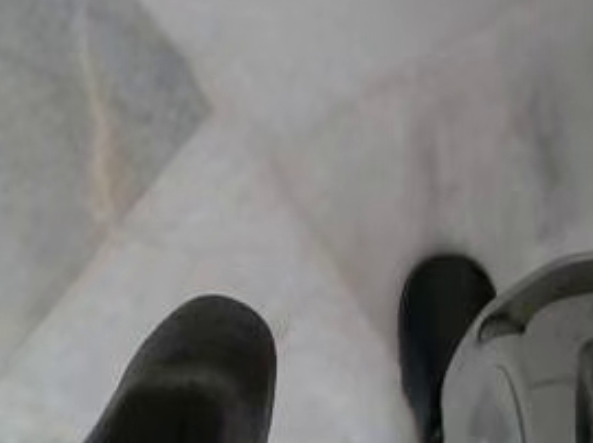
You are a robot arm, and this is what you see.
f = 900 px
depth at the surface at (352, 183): 62.5 cm
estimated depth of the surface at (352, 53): 62.8 cm
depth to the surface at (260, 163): 63.1 cm
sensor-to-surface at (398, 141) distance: 62.3 cm
